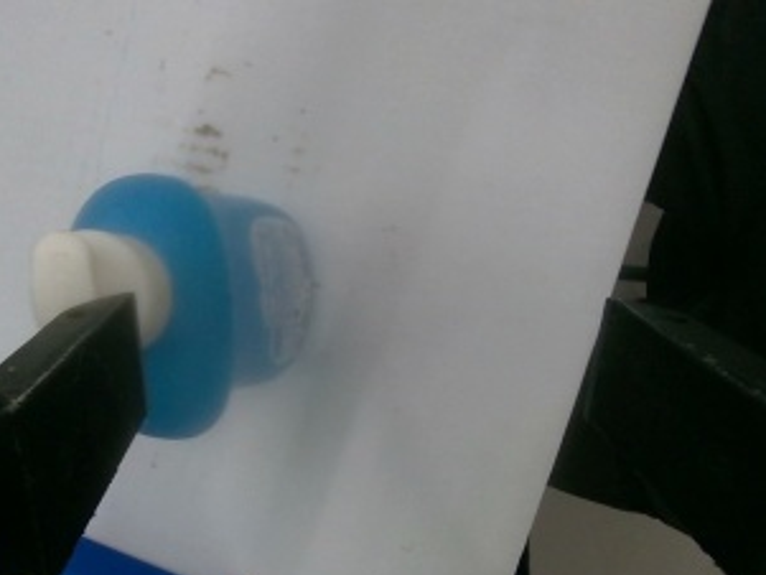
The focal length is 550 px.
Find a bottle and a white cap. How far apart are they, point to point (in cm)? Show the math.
Bottle: pixel (204, 250), depth ≈ 15.8 cm
White cap: pixel (90, 263), depth ≈ 12.5 cm
Gap across the image ≈ 2.1 cm
Depth gap = 15.8 - 12.5 = 3.3 cm
Total distance = √(gap across the image² + depth gap²) = √(2.1² + 3.3²) = 3.9 cm
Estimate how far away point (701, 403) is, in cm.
7.5
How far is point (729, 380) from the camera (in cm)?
7.1
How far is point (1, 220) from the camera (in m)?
0.345
